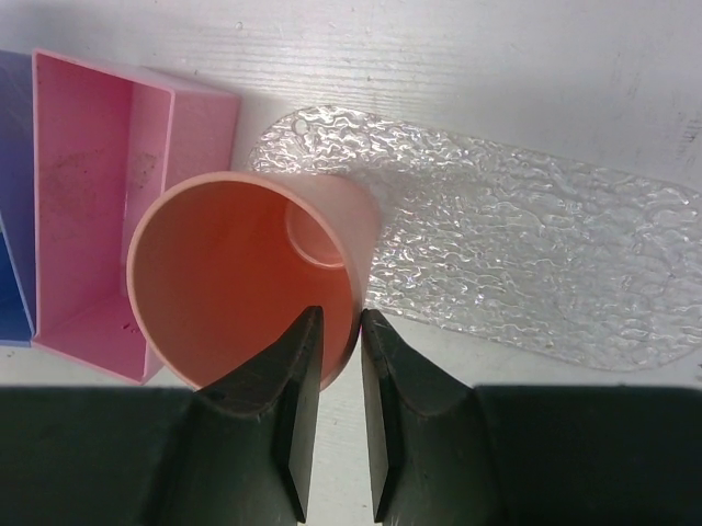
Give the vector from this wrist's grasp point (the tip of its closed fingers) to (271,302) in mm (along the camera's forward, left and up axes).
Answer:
(66, 35, -2)

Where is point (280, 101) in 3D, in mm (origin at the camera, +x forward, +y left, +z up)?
(254, 40, 94)

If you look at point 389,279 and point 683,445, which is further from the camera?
point 389,279

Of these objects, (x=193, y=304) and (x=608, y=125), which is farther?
(x=608, y=125)

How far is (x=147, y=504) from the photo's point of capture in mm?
28

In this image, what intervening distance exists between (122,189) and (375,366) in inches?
10.04

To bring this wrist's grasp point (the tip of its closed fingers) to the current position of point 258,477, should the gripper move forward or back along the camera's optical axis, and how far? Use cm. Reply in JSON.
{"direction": "back", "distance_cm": 9.3}

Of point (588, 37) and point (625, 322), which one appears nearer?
point (588, 37)

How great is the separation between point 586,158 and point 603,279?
0.072 metres

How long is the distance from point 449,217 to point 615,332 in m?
0.122

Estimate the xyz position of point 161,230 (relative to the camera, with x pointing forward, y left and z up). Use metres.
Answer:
(0.150, 0.065, 0.011)

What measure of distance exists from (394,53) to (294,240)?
117 mm

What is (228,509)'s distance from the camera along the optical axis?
0.046m

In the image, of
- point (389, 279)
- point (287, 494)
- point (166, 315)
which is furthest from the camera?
point (389, 279)

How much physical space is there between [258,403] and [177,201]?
9.6 cm

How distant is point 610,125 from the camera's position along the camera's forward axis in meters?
0.224

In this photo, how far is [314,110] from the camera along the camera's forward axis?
25.0 centimetres

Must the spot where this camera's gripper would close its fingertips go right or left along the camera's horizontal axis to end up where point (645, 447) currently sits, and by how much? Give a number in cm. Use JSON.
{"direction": "right", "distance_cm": 2.4}

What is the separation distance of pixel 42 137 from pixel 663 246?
1.087 feet

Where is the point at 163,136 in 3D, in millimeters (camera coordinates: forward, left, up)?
(270, 116, 79)

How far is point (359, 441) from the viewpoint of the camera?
324 millimetres

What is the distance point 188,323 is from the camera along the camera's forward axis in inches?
6.75

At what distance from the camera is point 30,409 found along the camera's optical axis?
32 millimetres

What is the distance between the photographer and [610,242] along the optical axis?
9.52 inches

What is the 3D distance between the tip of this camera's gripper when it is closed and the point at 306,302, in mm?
79

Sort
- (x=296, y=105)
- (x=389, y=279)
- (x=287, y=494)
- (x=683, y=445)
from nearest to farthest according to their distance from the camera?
(x=683, y=445)
(x=287, y=494)
(x=296, y=105)
(x=389, y=279)

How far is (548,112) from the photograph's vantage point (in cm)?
22.8
